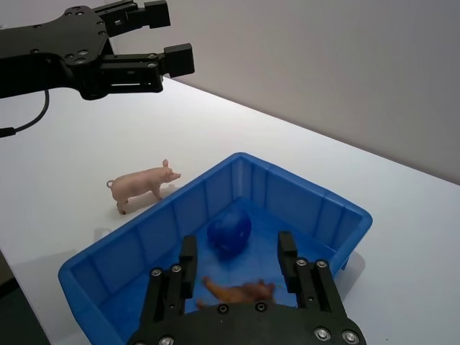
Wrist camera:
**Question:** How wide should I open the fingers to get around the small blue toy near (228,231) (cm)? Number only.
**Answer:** 4.9

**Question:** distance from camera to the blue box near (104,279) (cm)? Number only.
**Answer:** 27.1

